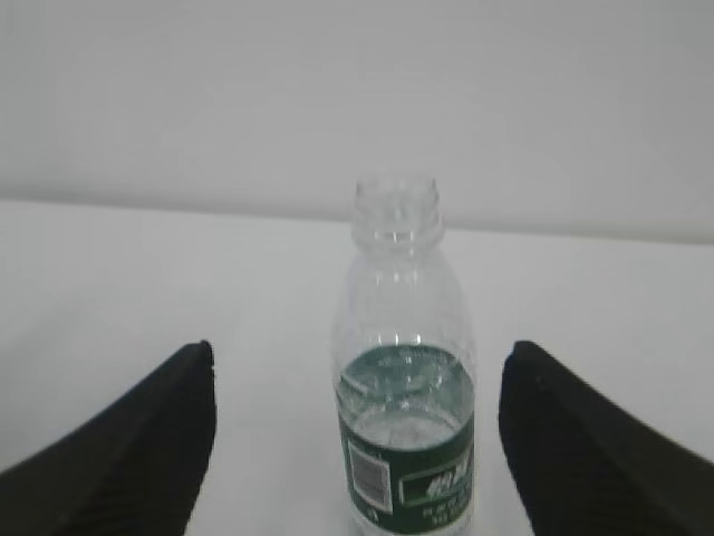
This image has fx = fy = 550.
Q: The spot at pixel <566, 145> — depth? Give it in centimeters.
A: 46.9
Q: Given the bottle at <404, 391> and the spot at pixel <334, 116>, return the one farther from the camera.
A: spot at pixel <334, 116>
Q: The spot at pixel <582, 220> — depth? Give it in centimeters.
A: 50.2
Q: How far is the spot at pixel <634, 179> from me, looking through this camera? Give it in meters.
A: 0.469
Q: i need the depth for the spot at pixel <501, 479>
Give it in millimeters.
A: 289
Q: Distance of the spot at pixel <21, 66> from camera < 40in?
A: Yes
